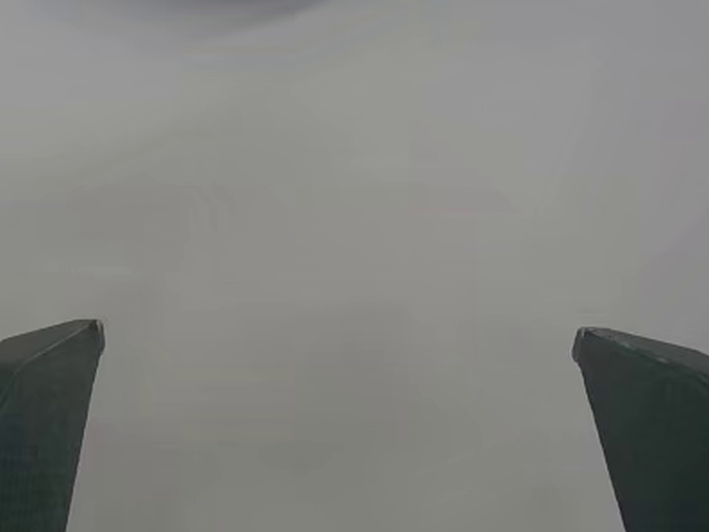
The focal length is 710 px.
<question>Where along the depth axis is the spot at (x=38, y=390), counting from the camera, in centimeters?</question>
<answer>7.3 cm</answer>
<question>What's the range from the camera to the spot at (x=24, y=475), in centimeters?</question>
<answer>6.8 cm</answer>
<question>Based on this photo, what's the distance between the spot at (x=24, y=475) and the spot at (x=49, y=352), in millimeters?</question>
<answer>15 mm</answer>
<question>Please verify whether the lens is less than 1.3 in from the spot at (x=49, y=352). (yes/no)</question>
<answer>no</answer>
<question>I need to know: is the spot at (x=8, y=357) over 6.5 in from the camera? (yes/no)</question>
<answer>no</answer>
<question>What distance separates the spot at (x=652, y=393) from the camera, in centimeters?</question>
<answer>8.3 cm</answer>
